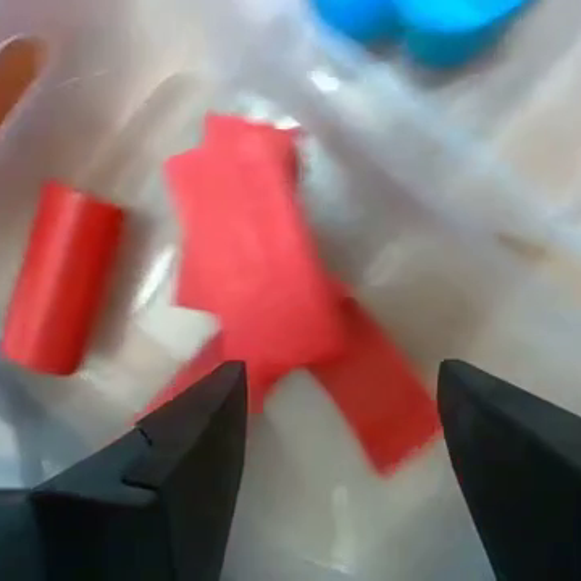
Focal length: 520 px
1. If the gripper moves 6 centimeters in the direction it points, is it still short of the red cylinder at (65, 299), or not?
yes
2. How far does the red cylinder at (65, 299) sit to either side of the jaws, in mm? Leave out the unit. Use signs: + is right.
-93
